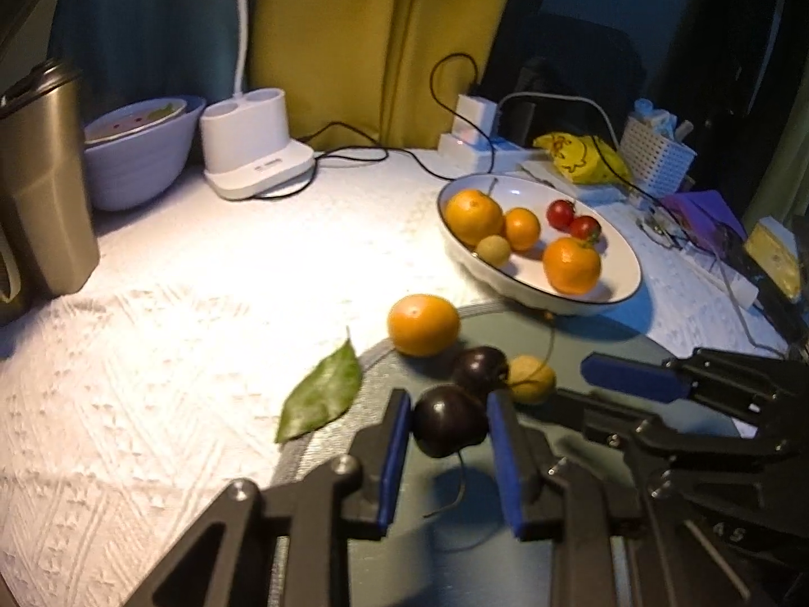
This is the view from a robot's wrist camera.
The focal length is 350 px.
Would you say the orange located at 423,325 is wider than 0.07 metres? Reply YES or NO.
NO
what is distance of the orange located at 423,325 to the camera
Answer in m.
around 0.163 metres
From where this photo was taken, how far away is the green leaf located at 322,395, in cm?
around 15.3 centimetres
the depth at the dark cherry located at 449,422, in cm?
around 11.2 centimetres
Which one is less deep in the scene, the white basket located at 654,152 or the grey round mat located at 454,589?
the grey round mat
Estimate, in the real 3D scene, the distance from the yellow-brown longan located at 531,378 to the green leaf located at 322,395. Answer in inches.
around 4.0 inches
